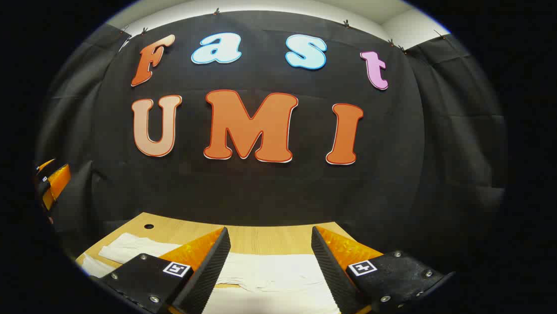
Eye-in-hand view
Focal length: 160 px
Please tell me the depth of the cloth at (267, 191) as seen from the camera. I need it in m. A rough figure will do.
Depth: 0.63 m.
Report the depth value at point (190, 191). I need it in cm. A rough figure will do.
It's roughly 59 cm from the lens.
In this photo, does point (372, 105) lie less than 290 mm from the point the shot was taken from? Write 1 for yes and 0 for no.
0
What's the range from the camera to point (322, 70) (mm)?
Depth: 573 mm.
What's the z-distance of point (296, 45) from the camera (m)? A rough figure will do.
Roughly 0.54 m from the viewpoint.
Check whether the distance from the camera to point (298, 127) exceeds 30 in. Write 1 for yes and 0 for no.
0
